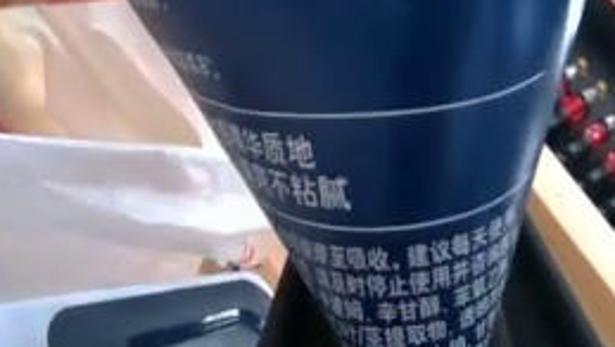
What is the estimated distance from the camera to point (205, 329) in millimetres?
163

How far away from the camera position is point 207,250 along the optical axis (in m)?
0.184

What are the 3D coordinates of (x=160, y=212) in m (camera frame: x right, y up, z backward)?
(-0.031, -0.009, -0.168)

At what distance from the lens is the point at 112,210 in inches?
6.23

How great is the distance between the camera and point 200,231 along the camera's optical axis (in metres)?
0.179

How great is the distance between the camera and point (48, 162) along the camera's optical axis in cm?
14.3

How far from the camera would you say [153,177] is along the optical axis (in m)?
0.165

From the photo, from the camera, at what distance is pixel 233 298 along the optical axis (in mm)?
180

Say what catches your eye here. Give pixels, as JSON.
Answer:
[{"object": "blue tube", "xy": [378, 98]}]

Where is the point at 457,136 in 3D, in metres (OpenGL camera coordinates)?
(0.012, 0.003, -0.062)

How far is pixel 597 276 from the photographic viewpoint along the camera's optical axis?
39.8cm
